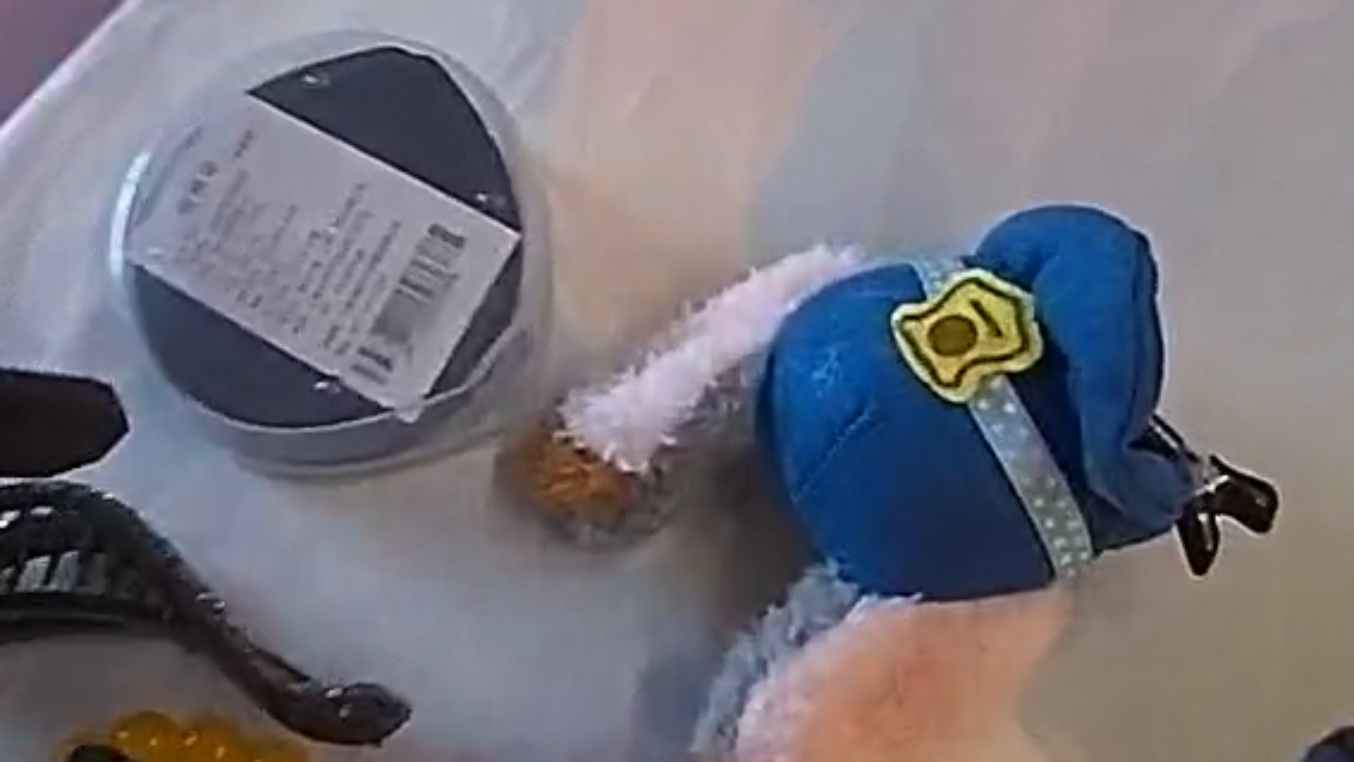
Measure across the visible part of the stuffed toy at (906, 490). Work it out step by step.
True span ≈ 7.4 cm
Edge pixels: (769, 265), (1024, 683)
Apparent span = √((1024 − 769)² + (683 − 265)²) = 490 px
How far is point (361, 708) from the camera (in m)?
0.213
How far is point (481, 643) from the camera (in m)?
0.231
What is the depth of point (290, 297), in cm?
23.1
